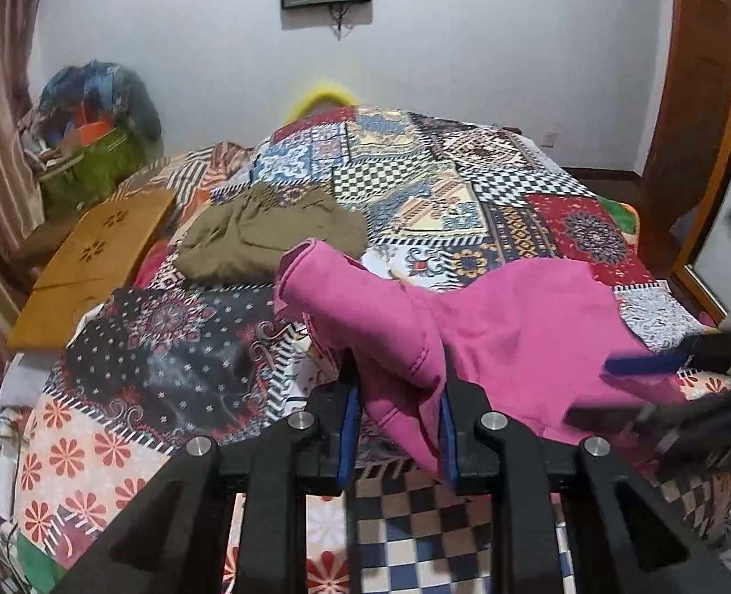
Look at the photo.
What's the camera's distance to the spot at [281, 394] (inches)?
about 11.1 inches
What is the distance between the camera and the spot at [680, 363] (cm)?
about 13.8 centimeters
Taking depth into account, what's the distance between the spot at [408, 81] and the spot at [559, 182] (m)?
about 1.202 meters
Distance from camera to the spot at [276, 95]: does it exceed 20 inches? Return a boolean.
true
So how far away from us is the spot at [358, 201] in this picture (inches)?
about 23.6 inches
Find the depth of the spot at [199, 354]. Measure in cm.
about 28.6 centimeters
